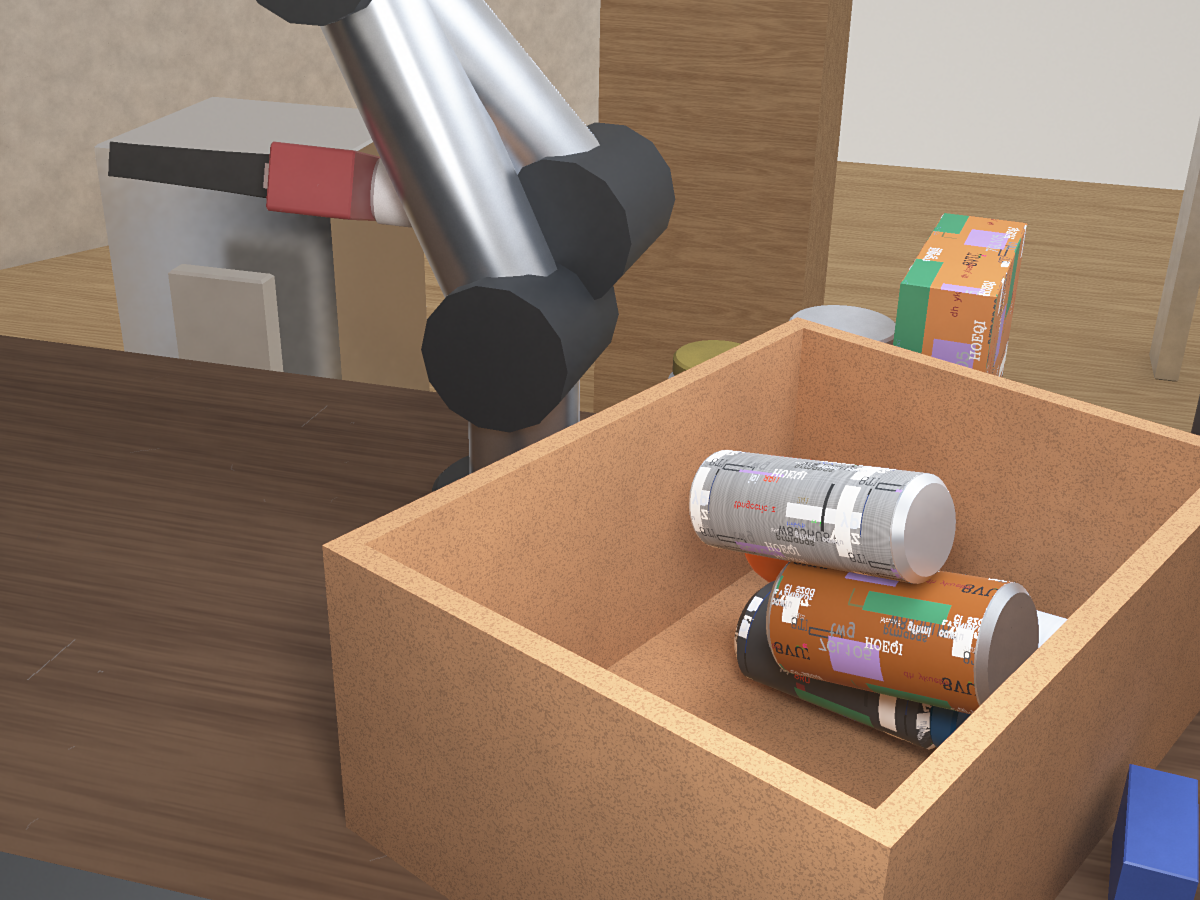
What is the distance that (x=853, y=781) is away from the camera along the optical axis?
752mm

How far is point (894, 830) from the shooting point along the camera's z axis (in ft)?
1.563

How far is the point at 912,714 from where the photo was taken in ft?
2.365

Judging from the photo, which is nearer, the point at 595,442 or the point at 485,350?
the point at 595,442

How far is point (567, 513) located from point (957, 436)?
0.258 meters

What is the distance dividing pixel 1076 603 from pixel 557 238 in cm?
40.0

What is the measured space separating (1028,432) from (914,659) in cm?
22.0

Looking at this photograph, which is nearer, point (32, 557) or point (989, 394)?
point (989, 394)

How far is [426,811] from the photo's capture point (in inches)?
25.97

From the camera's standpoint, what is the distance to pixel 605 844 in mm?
574

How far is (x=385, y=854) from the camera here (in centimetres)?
70.0

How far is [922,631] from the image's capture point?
653 mm

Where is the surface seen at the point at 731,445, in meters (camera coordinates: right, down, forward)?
(0.083, -0.003, 0.873)

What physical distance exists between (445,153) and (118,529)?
1.213 feet

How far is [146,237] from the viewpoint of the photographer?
2040 mm

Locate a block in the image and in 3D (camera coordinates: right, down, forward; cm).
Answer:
(1155, 838), at (26.2, 18.3, 65.0)

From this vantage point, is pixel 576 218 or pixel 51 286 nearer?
pixel 576 218

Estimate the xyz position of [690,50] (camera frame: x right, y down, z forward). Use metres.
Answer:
(0.171, -0.755, 2.605)
